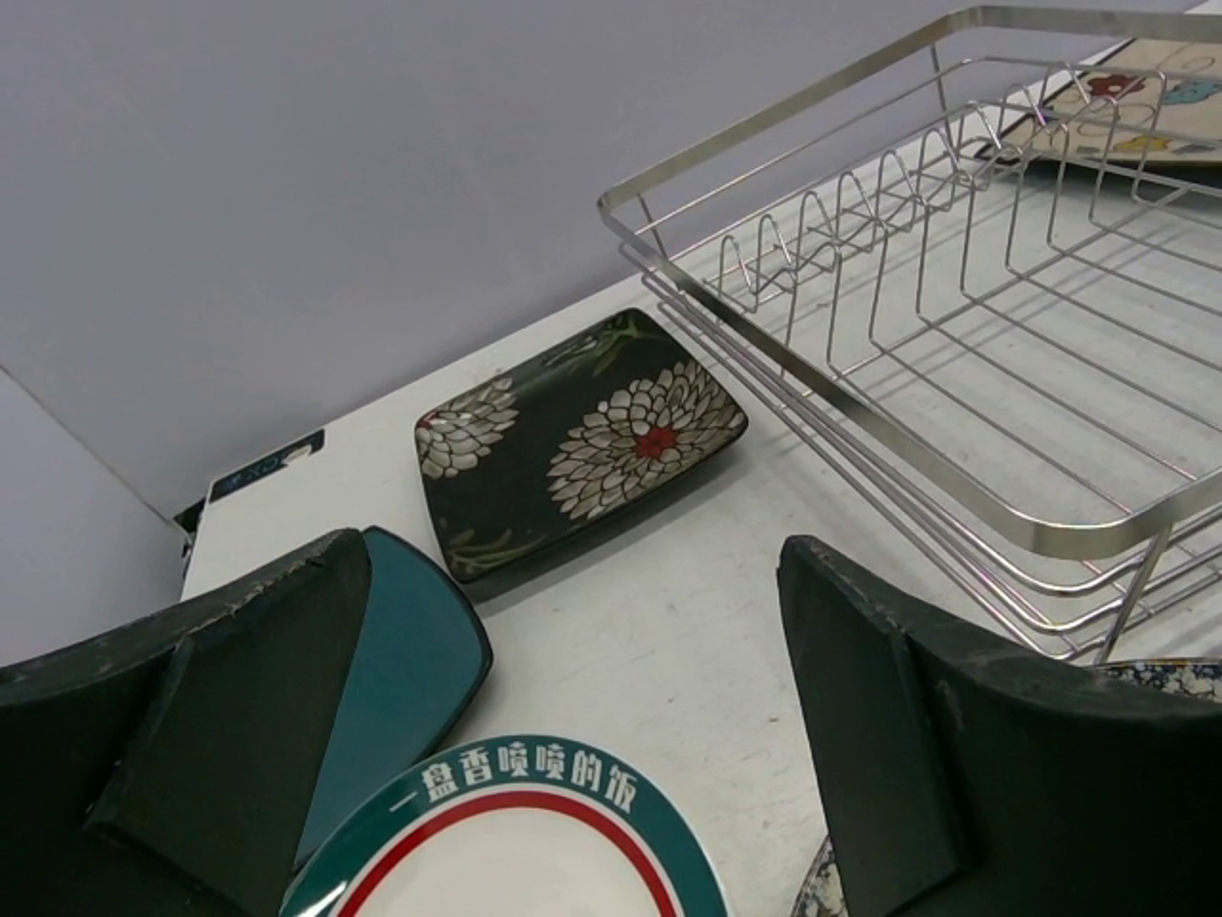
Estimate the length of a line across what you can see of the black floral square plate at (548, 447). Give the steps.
Real size ≈ 19.7 cm
Opposite edges: (429, 510), (704, 368)
Size in the image = √((704 - 429)² + (510 - 368)²) = 309 px
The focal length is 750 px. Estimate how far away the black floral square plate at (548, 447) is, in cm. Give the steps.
Distance from the camera = focal length · real size / size in the image = 750 · 19.7 / 309 = 47.8 cm
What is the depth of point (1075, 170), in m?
0.528
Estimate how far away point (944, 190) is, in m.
0.575
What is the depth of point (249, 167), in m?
0.539
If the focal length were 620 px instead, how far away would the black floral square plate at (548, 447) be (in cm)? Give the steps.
Distance from the camera = focal length · real size / size in the image = 620 · 19.7 / 309 = 39.5 cm
